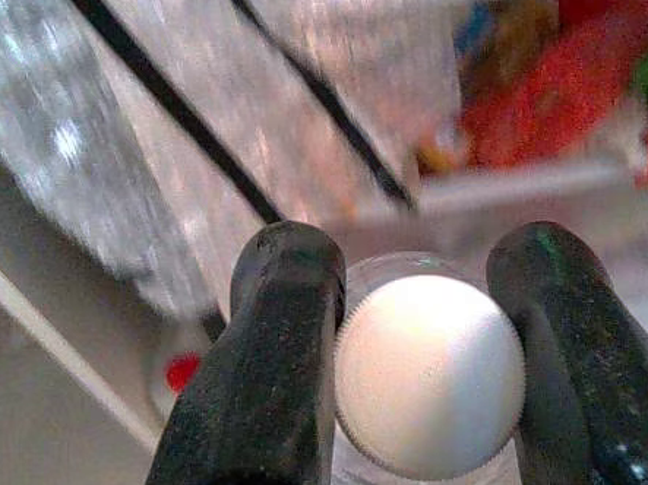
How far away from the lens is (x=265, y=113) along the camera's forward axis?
0.283 meters

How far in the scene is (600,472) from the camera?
56mm

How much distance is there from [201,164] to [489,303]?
0.716 feet

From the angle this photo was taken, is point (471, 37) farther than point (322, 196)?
Yes

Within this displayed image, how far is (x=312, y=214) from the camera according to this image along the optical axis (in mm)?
326

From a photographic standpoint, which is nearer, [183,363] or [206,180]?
[206,180]

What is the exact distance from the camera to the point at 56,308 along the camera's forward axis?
504mm

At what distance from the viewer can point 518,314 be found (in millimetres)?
82

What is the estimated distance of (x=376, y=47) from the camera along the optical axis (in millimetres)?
333

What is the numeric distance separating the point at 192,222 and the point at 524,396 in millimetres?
235

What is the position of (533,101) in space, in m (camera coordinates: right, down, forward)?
(0.187, -0.126, 0.514)

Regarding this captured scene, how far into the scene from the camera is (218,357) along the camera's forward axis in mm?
69

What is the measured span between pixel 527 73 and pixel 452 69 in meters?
0.185

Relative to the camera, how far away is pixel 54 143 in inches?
10.13

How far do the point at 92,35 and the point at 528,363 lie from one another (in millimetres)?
211

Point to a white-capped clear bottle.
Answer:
[427,379]

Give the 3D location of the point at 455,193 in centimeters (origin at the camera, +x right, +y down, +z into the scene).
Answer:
(12.4, -4.6, 55.0)

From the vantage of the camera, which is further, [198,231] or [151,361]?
[151,361]
